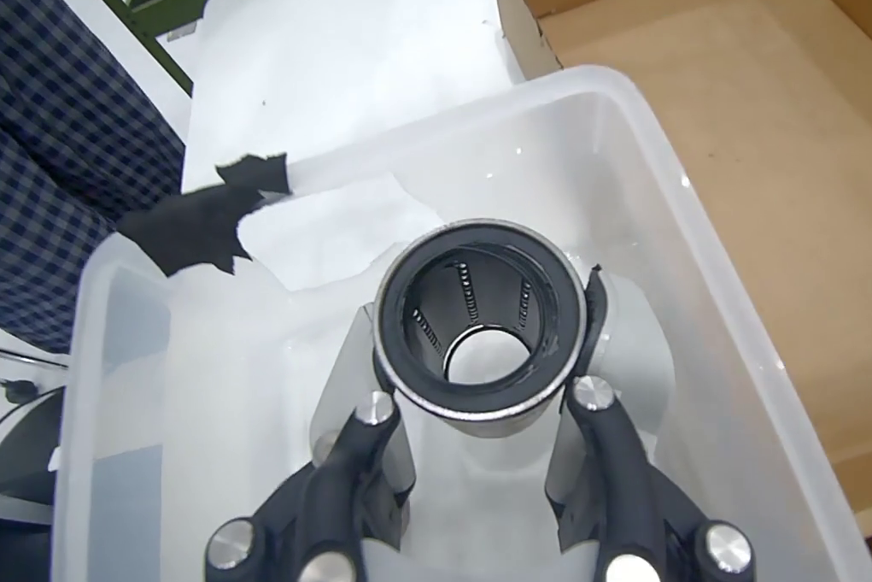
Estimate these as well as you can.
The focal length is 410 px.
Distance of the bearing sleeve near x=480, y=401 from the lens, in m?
0.09 m
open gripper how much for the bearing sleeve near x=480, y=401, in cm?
5 cm
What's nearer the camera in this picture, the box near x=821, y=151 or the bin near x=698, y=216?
the bin
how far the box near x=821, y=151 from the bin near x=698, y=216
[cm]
17 cm
